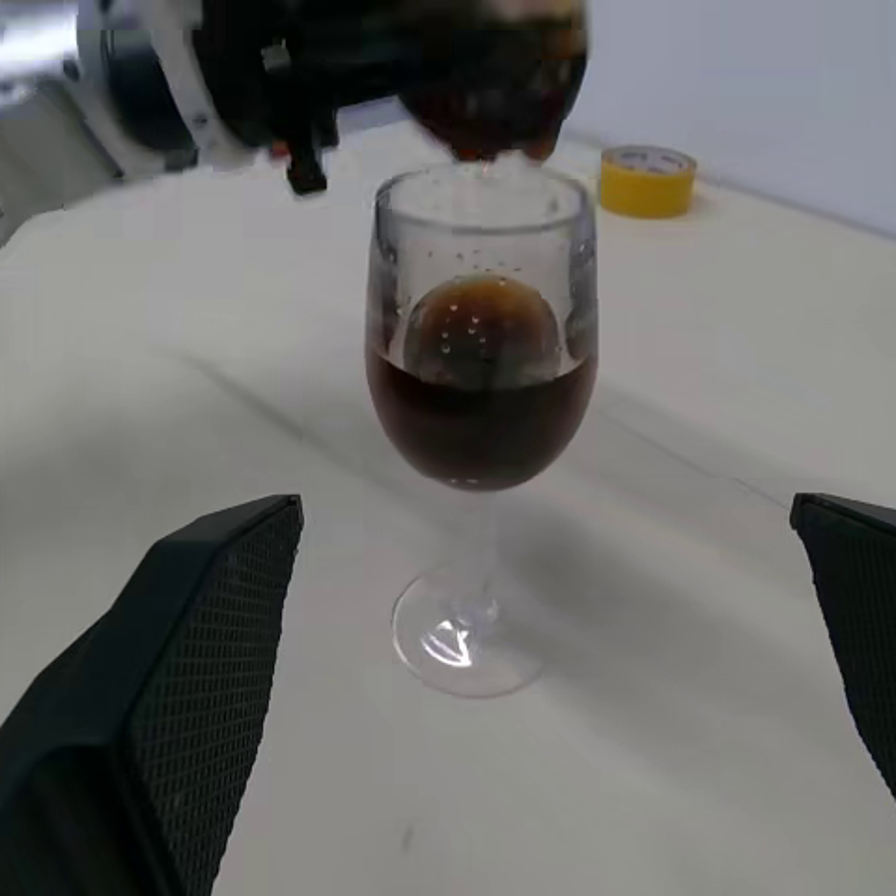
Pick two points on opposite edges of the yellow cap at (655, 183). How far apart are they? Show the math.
Physical size: about 8.3 cm
Edge pixels: (602, 176), (693, 189)
Size in the image = sqrt((693 - 602)^2 + (189 - 176)^2) = 92 px
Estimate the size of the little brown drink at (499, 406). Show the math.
Physical size: about 6.1 cm
Edge pixels: (413, 310), (549, 461)
Size in the image = sqrt((549 - 413)^2 + (461 - 310)^2) = 203 px
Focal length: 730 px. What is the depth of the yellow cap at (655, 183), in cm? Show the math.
Depth = focal length * physical size / size in the image = 730 * 8.3 / 92 = 65.9 cm
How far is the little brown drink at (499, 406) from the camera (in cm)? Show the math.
Depth = focal length * physical size / size in the image = 730 * 6.1 / 203 = 21.9 cm
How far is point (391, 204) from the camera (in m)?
0.202
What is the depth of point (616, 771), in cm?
25.6
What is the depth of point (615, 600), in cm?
31.6
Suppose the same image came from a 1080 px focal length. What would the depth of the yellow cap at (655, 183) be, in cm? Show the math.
Depth = focal length * physical size / size in the image = 1080 * 8.3 / 92 = 97.4 cm
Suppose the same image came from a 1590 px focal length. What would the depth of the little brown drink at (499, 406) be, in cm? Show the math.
Depth = focal length * physical size / size in the image = 1590 * 6.1 / 203 = 47.8 cm
